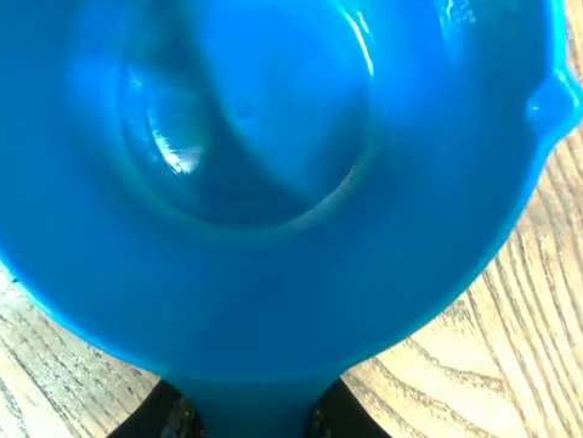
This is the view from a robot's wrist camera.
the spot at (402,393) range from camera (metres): 0.128
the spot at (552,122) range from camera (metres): 0.077
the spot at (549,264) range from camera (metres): 0.124
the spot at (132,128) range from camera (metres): 0.095
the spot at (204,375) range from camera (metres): 0.069
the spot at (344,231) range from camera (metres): 0.096
